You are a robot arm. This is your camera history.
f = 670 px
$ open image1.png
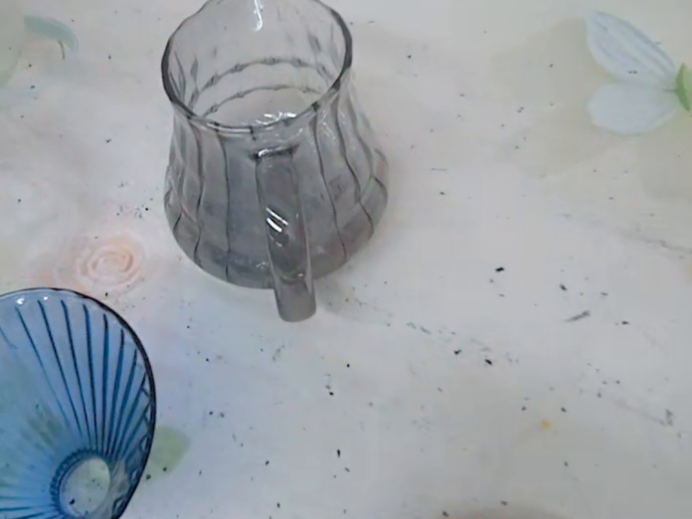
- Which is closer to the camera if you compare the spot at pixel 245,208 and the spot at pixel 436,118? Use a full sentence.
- Between the spot at pixel 245,208 and the spot at pixel 436,118, the one closer to the camera is the spot at pixel 245,208.
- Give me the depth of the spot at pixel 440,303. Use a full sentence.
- The distance between the lens and the spot at pixel 440,303 is 316mm.
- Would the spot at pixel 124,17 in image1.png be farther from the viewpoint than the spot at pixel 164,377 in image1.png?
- yes
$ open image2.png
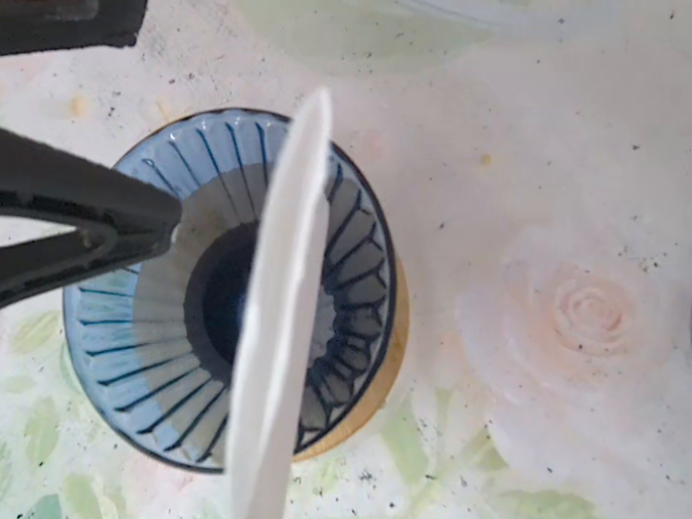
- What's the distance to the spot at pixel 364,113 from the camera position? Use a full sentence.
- The distance between the camera and the spot at pixel 364,113 comes out to 372mm.
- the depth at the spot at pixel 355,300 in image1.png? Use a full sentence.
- The distance between the lens and the spot at pixel 355,300 in image1.png is 316mm.
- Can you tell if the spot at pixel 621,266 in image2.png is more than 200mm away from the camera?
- yes
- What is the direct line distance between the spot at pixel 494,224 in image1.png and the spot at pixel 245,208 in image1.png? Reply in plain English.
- Straight-line distance, the spot at pixel 494,224 in image1.png to the spot at pixel 245,208 in image1.png: 128mm.
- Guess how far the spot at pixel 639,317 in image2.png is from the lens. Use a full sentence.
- The distance from the camera to the spot at pixel 639,317 in image2.png is 341mm.
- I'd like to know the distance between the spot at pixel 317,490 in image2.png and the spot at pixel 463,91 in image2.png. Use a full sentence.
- Measured in 3D, the distance from the spot at pixel 317,490 in image2.png to the spot at pixel 463,91 in image2.png is 208mm.
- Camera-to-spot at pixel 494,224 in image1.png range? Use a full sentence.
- As far as I can tell, the spot at pixel 494,224 in image1.png is 337mm from the camera.
